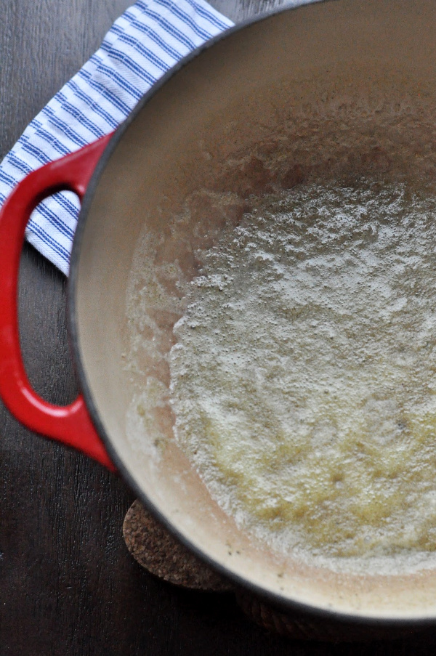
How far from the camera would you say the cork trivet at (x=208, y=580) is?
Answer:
Its depth is about 44.8 cm.
